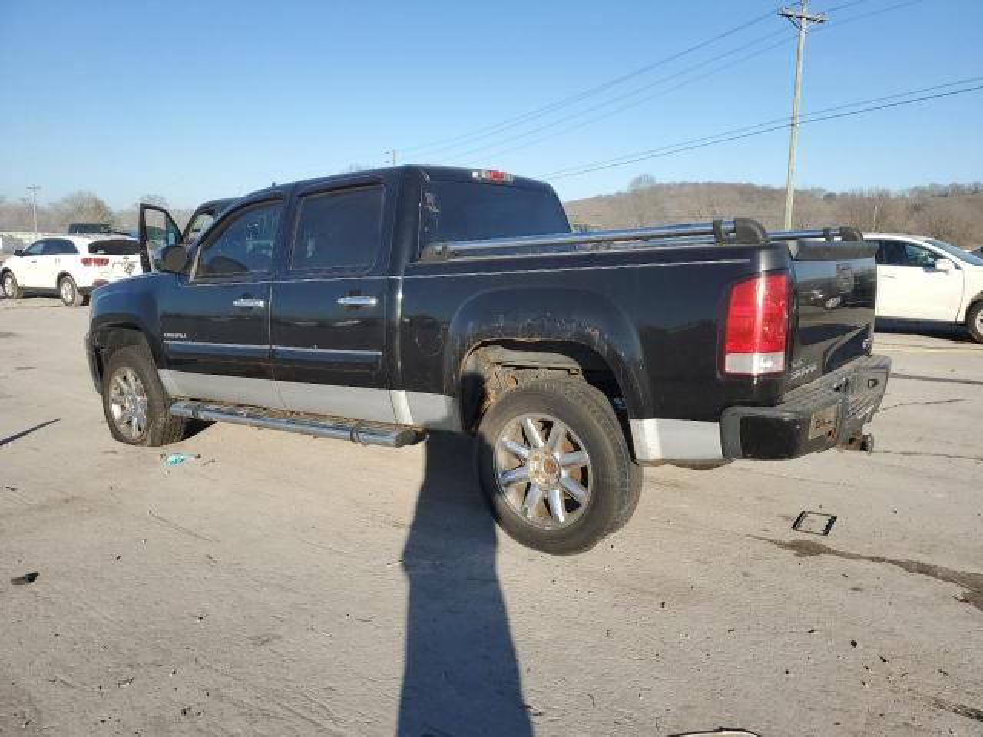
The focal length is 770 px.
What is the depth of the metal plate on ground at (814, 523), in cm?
429.3
